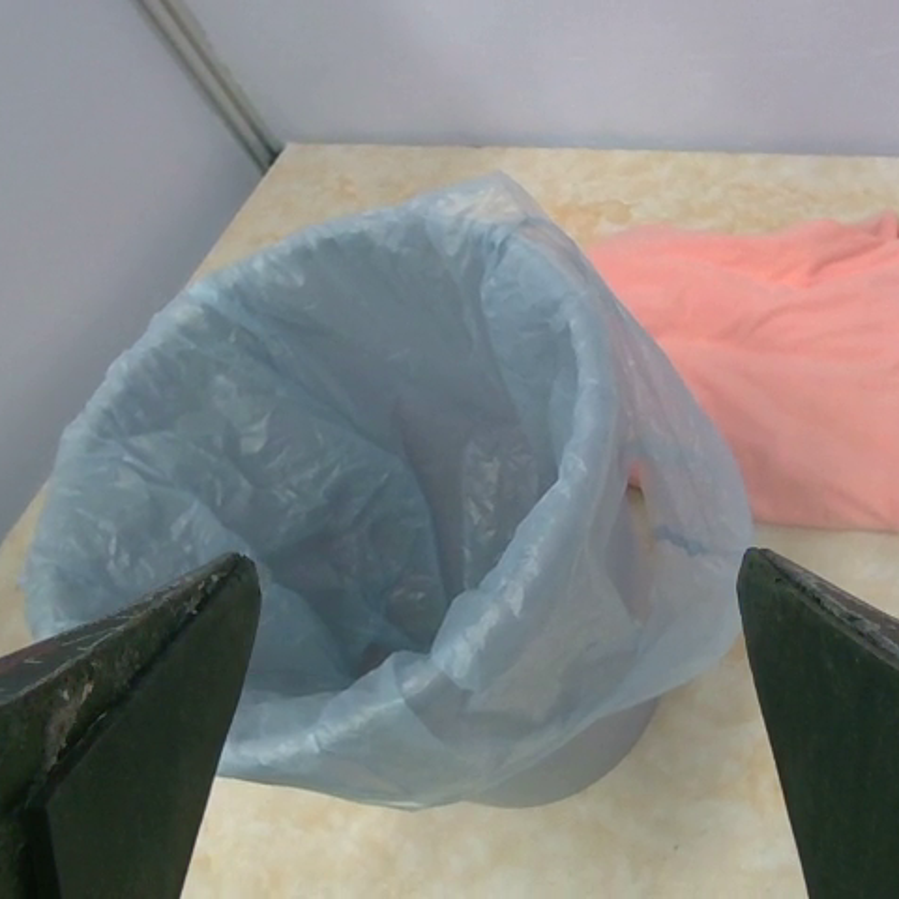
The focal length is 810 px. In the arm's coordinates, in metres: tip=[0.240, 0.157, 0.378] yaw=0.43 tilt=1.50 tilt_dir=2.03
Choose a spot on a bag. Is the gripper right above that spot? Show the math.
Bag: pixel (420, 471)
Going straight down, the gripper lands at: (725, 873)
Gap right in the image ~ -0.134 m
Gap up in the image ~ 0.204 m
Image right, in the arm's axes = (cos(yaw), sin(yaw)) = (cos(0.43), sin(0.43)) = (0.909, 0.417)
Image up, in the arm's axes = (-sin(yaw), cos(yaw)) = (-0.417, 0.909)
Move = gap right * image right + gap up * image up = -0.134 * (0.909, 0.417) + 0.204 * (-0.417, 0.909) = (-0.207, 0.130) m
Goal = tip + move = (0.240, 0.157) + (-0.207, 0.130) = (0.033, 0.287) m
Length of the move = sqrt((-0.207)**2 + 0.130**2) = 0.244 m
Lined up (within 0.02 m)? 0.244 >= 0.02, so no
